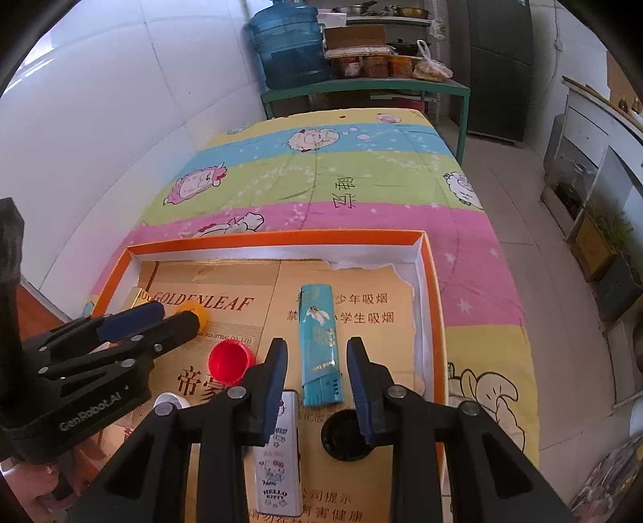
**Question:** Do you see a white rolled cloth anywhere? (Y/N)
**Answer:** N.

**Question:** Tell me how far into the scene the spot at x=278, y=254 sits, measured from the camera. (Unit: cm) Digits only.
**Answer:** 19.6

**Question:** At which pixel can you see the black cap, and how far away, in cm? (Use "absent" if it's out of view.)
**Answer:** x=344, y=433, 11.2 cm

**Question:** Give a pixel on a red cap, and its distance along the optical axis in cm. (Use "absent" if it's out of view.)
**Answer:** x=228, y=360, 15.0 cm

**Question:** distance the spot at x=175, y=153 and the spot at x=353, y=119
(Unit: cm) Digits only.
**Answer:** 37.5

